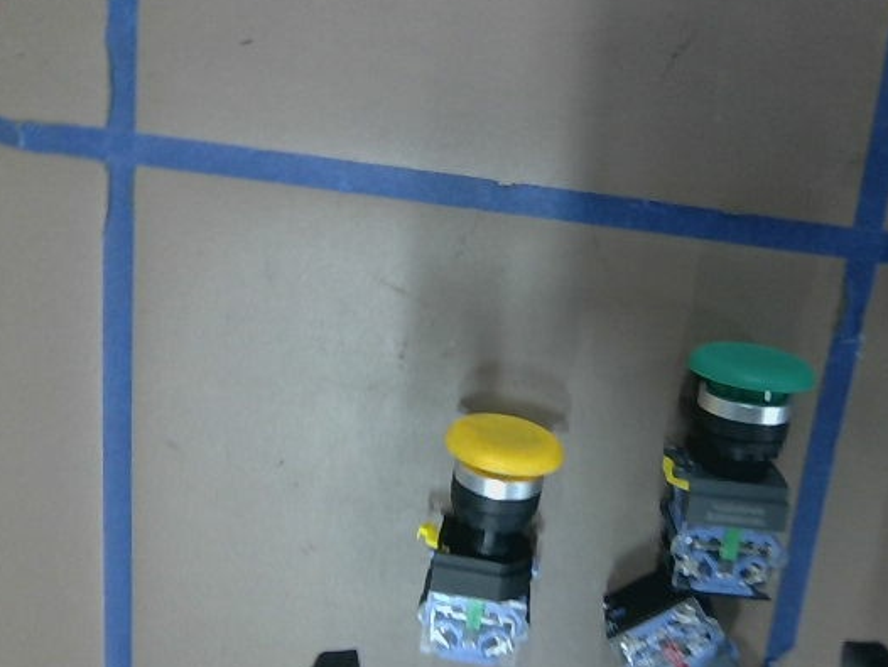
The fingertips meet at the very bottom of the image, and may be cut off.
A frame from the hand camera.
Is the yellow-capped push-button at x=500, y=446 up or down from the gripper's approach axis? Shift up.
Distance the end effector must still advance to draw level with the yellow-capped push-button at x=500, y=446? About 8.6 centimetres along the axis.
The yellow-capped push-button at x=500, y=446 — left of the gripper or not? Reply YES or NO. YES
